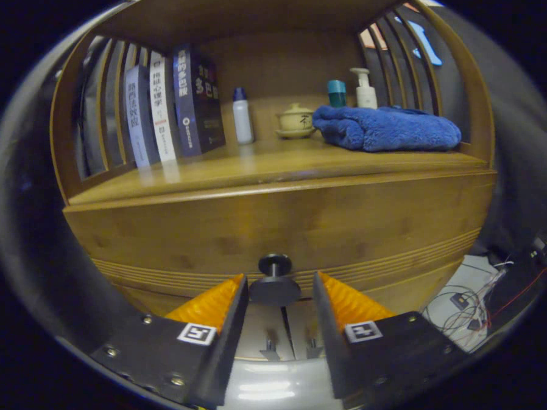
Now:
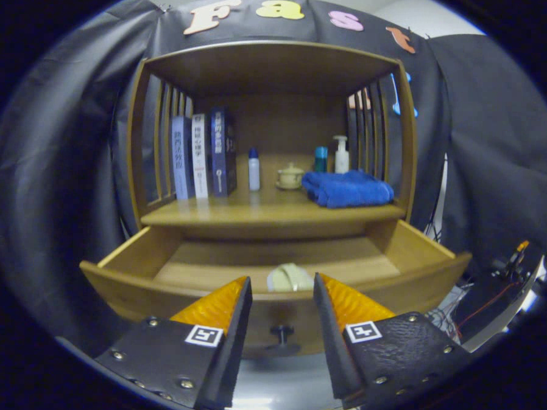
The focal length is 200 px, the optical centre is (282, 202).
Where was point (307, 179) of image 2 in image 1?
[321, 116]
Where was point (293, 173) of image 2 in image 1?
[299, 113]
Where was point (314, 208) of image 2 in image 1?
[340, 154]
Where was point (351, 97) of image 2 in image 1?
[363, 31]
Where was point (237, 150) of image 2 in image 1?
[221, 98]
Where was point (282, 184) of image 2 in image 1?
[284, 130]
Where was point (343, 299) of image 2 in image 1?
on the gripper
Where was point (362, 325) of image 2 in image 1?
on the gripper
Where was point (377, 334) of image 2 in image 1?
on the gripper
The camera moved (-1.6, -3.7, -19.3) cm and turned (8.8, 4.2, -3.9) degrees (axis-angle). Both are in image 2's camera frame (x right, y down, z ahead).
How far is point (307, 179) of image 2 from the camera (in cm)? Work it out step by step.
In image 1: (321, 116)
Lens distortion: too large to triangulate
Depth ≈ 50.5 cm
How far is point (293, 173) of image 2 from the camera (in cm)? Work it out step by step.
In image 1: (299, 113)
Lens distortion: too large to triangulate
Depth ≈ 55.1 cm
